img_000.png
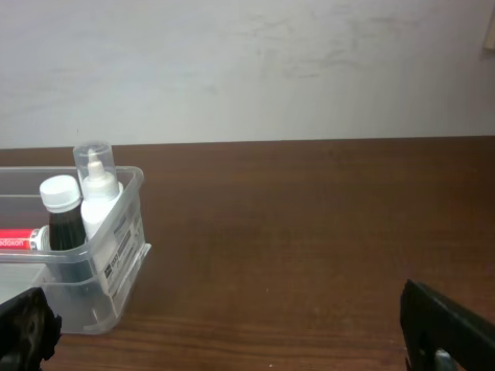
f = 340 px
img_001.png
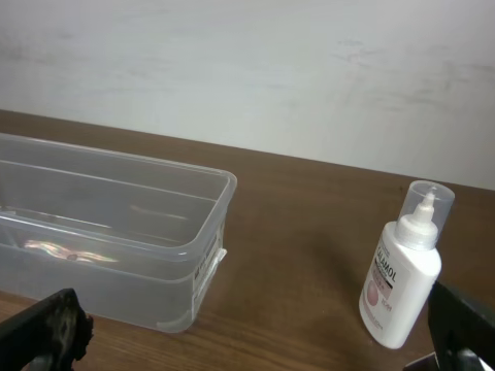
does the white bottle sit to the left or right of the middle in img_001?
right
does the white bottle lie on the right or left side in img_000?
left
